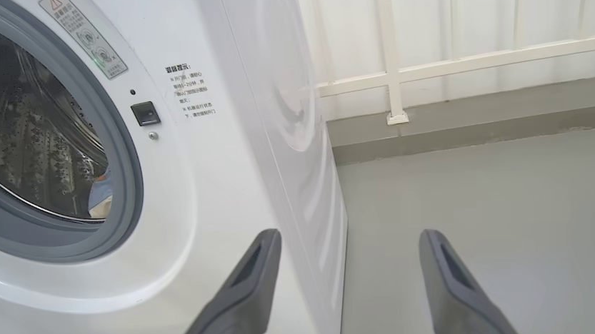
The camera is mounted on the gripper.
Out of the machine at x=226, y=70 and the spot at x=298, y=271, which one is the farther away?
The spot at x=298, y=271.
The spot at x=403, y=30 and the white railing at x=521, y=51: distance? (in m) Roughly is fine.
0.35 m.
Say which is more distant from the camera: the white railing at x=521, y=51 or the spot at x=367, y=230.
The white railing at x=521, y=51.
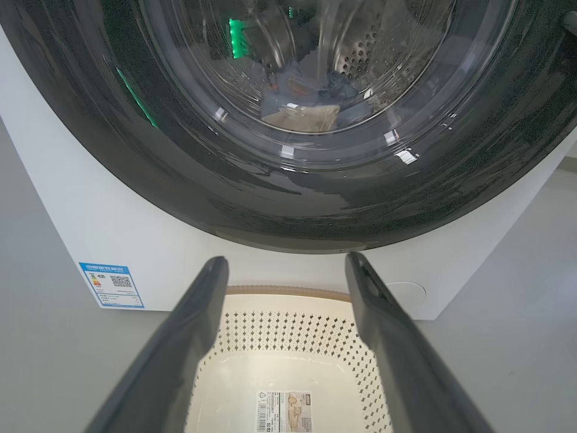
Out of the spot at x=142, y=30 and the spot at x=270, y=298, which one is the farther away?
The spot at x=270, y=298.
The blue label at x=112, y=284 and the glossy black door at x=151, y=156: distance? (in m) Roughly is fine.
0.26 m.
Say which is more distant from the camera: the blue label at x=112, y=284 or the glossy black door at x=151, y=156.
The blue label.
